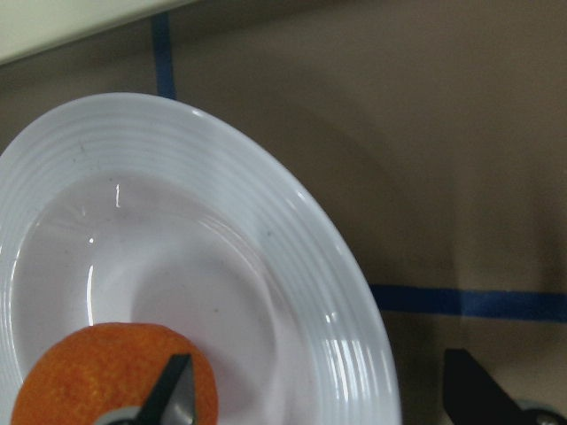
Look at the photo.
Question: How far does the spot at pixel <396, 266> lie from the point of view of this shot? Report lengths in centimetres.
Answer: about 15.4 cm

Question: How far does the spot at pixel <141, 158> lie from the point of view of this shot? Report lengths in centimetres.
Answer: about 15.8 cm

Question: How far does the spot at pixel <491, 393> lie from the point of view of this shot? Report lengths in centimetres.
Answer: about 11.4 cm

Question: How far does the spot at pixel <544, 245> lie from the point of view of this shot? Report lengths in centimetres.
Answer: about 13.4 cm

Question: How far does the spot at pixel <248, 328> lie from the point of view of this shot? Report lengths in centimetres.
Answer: about 17.6 cm

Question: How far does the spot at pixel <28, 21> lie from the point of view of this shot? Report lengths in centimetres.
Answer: about 21.3 cm

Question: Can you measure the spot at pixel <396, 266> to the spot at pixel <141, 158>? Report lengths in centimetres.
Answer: about 10.5 cm

